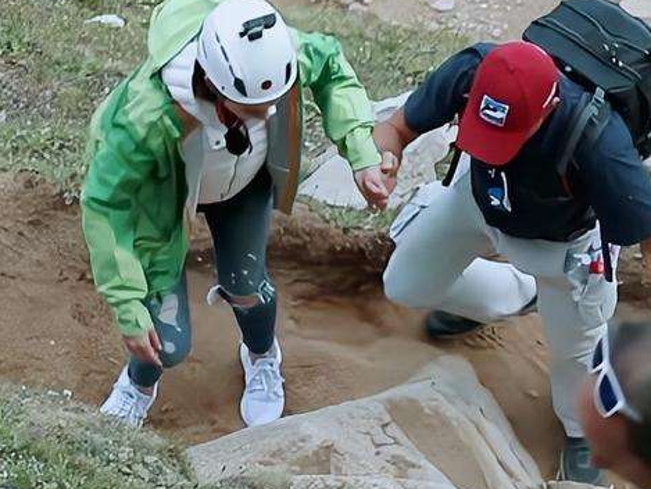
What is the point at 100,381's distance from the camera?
5.73 m

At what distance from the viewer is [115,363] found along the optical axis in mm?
5802

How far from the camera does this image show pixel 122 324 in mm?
4201

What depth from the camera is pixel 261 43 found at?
393cm

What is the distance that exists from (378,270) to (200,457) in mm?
1869

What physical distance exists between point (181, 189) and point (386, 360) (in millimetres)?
2002

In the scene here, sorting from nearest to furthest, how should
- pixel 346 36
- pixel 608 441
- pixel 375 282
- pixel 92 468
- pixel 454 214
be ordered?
pixel 608 441 < pixel 92 468 < pixel 454 214 < pixel 375 282 < pixel 346 36

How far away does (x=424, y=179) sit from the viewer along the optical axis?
260 inches

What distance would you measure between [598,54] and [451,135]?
2.69m

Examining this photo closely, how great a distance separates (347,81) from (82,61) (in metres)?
3.32

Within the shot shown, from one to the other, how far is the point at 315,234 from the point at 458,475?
5.59 ft

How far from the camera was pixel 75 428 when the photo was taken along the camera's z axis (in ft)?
13.6

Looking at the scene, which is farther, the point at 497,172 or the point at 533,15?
the point at 533,15

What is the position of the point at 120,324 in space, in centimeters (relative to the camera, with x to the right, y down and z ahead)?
(-70, 27, 424)

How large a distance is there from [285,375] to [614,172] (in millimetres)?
2395

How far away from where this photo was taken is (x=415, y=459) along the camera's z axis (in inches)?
190

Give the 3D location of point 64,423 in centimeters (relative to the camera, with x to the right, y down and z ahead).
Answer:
(-87, 59, 416)

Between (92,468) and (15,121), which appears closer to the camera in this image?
(92,468)

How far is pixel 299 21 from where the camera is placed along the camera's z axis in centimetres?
927

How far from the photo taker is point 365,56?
800 cm

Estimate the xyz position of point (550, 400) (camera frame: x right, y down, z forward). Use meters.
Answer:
(1.09, 0.75, 5.96)

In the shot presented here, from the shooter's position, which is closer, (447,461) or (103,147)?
(103,147)

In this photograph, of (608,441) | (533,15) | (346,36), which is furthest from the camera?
(533,15)
